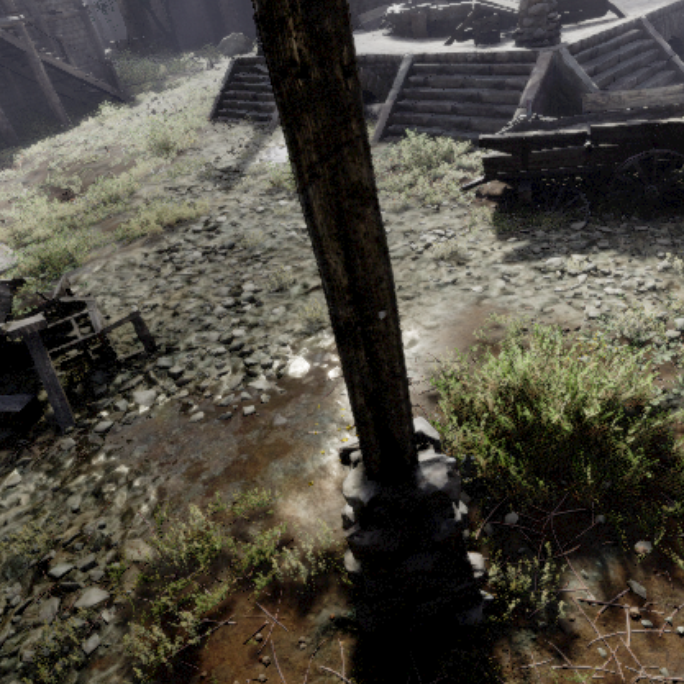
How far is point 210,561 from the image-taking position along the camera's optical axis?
407 cm

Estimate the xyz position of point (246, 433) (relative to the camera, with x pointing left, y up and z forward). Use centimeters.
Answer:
(88, -87, 512)

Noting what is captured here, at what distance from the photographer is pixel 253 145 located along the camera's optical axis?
1422 centimetres

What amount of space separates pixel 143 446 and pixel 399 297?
3.33 m

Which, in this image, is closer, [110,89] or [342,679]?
[342,679]

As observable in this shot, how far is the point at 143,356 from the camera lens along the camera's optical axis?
6.54 m

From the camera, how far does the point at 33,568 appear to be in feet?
14.3

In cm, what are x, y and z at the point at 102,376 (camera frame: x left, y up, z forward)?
(272, -39, 630)

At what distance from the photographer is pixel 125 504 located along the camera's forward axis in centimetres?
471

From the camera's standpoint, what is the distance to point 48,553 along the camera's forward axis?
442 centimetres

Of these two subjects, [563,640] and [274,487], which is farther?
[274,487]

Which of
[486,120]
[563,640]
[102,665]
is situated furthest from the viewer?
[486,120]

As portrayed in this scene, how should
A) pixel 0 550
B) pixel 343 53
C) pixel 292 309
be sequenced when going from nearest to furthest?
pixel 343 53 < pixel 0 550 < pixel 292 309

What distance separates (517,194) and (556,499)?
6.08 meters

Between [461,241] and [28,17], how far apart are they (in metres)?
23.6

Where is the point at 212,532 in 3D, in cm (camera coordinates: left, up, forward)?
(99, -147, 423)

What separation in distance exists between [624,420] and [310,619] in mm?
2945

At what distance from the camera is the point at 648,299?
5.54 metres

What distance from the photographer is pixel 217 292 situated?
7554 millimetres

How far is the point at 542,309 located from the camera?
576 centimetres

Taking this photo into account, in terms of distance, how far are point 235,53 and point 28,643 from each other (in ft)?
110

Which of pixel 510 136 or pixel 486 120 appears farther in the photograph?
pixel 486 120

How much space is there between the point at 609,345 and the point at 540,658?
3.09 m
